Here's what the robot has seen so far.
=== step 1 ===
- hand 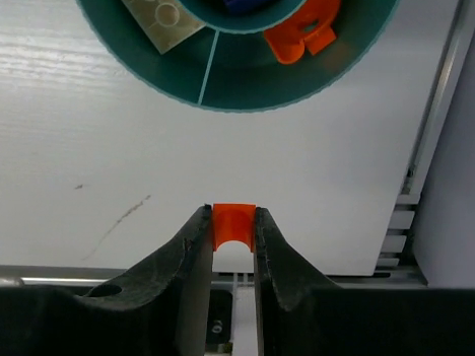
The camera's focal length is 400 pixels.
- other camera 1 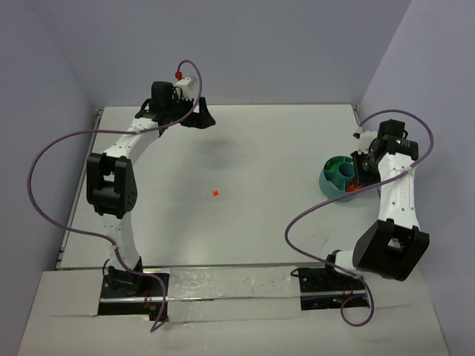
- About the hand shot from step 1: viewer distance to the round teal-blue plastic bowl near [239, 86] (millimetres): 225
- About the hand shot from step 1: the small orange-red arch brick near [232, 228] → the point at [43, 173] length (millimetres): 239
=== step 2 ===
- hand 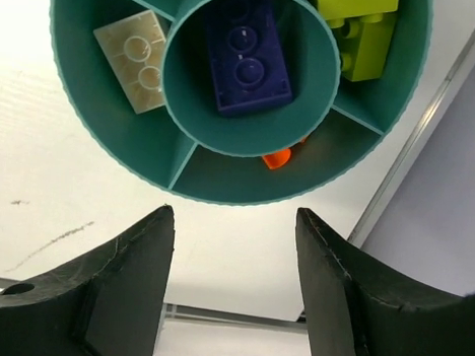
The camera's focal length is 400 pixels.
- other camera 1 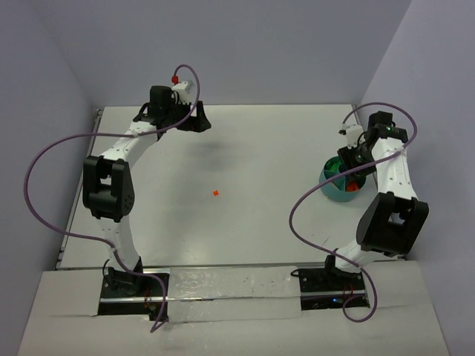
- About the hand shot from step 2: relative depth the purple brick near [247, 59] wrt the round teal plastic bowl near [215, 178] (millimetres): -39
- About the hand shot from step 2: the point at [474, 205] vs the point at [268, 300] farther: point at [268, 300]
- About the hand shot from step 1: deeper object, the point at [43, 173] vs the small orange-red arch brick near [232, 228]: point at [43, 173]
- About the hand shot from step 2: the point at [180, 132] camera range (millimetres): 227
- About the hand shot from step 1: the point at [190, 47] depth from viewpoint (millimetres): 243
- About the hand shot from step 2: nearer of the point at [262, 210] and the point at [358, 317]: point at [358, 317]
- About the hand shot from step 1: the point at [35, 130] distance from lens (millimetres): 304
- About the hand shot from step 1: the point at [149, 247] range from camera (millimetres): 367
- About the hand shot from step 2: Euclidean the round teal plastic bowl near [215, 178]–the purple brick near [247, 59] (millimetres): 66
